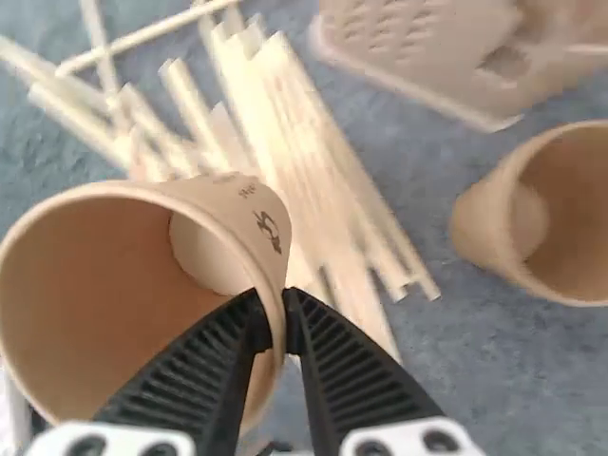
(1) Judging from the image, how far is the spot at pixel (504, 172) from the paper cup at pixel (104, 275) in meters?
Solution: 0.162
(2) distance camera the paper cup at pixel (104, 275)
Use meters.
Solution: 0.156
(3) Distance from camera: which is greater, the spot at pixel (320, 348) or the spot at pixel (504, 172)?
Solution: spot at pixel (504, 172)
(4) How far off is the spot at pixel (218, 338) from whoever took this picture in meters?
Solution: 0.105
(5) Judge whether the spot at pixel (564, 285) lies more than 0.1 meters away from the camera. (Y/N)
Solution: Y
